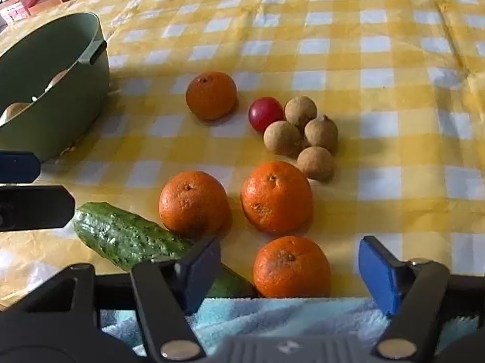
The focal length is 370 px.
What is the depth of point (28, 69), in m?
0.383
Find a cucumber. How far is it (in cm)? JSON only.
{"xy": [118, 234], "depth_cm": 21.8}
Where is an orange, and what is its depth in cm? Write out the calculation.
Location: (277, 192)
Endpoints: (242, 206), (311, 189)
Size in the image = √((311 - 242)² + (206 - 189)²) = 71 px
Actual size ≈ 4.5 cm
Distance = focal length · actual size / size in the image = 370 · 4.5 / 71 = 23.5 cm
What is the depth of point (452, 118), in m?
0.280
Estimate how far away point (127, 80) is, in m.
0.389
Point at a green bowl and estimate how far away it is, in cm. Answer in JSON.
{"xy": [72, 43], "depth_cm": 38.9}
